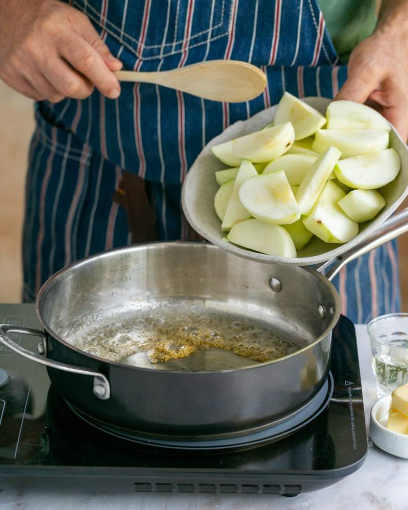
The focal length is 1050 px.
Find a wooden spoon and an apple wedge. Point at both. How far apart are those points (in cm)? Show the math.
Wooden spoon: at (207, 79), depth ~ 109.6 cm
Apple wedge: at (351, 141), depth ~ 105.2 cm
Offset across the image ~ 15.9 cm
Depth offset = 109.6 - 105.2 = 4.4 cm
Straight-line distance = sqrt(offset across the image**2 + depth offset**2) = sqrt(15.9**2 + 4.4**2) = 16.5 cm
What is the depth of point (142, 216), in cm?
128.2
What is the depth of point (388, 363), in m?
0.998
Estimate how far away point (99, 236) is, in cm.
133.5
